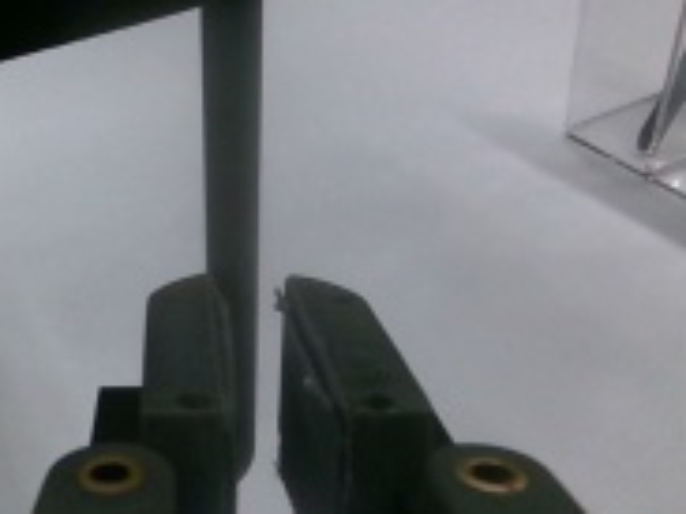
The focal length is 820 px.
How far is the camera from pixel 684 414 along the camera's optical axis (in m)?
0.221

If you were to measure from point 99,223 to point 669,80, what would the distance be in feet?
0.646

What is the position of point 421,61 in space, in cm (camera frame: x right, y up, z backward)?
(3.4, 8.9, -39.3)

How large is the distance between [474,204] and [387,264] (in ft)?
0.146

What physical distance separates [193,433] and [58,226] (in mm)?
249

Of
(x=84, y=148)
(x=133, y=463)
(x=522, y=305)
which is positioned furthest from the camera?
(x=84, y=148)

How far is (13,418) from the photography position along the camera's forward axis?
0.223 meters

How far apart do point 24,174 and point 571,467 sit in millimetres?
246

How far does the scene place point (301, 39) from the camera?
427mm

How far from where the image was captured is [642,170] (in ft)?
0.994

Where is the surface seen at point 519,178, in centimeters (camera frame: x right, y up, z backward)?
(6.1, 2.8, -31.2)

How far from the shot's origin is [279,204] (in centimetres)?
30.5

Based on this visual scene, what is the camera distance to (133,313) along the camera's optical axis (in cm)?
25.9

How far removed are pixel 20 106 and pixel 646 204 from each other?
28.1cm

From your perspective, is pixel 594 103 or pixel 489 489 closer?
pixel 489 489

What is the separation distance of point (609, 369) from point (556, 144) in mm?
118

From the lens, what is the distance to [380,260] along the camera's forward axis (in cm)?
27.5

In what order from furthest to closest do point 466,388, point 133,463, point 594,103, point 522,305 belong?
point 594,103 > point 522,305 > point 466,388 > point 133,463

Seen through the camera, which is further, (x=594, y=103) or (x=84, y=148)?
(x=84, y=148)

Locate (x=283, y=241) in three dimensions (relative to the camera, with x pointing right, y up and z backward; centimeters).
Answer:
(-2.2, 0.5, -28.7)

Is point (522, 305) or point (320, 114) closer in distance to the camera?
point (522, 305)

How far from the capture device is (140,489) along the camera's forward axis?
0.063 m

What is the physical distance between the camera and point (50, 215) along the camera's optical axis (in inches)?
12.11
